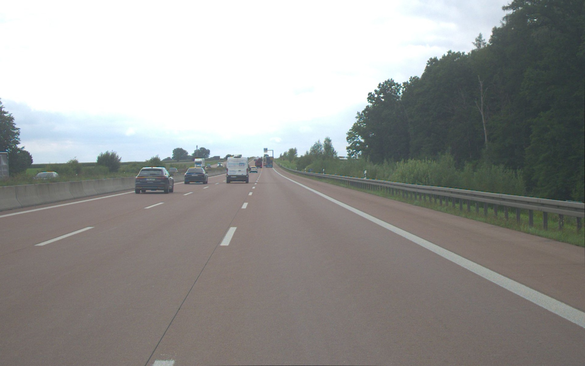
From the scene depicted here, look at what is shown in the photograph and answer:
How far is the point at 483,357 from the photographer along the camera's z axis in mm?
8354

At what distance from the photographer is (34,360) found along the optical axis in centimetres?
820

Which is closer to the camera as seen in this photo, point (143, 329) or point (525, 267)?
point (143, 329)

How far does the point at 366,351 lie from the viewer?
341 inches

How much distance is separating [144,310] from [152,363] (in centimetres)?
302

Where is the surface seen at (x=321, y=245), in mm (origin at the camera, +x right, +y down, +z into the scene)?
(587, 1248, 19673)

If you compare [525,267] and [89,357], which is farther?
[525,267]

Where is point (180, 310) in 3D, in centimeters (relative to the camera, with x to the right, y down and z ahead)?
(-116, 138, 1103)

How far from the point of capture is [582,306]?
1162 cm

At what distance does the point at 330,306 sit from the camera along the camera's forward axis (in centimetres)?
1130

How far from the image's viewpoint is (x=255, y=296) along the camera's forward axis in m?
12.2

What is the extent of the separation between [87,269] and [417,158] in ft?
202

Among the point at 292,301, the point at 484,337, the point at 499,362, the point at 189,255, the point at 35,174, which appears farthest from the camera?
the point at 35,174

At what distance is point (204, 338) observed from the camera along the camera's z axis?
9206 millimetres

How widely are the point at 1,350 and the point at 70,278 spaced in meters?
5.62

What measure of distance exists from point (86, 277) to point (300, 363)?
682 centimetres

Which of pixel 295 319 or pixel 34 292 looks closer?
pixel 295 319

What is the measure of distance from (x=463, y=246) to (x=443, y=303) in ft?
26.9

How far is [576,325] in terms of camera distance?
32.9ft

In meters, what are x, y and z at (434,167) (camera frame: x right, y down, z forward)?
(10.09, -0.81, 73.30)

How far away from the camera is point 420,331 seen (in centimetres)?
969

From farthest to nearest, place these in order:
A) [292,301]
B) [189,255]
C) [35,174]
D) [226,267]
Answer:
1. [35,174]
2. [189,255]
3. [226,267]
4. [292,301]

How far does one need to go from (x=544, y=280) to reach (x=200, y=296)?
16.1ft
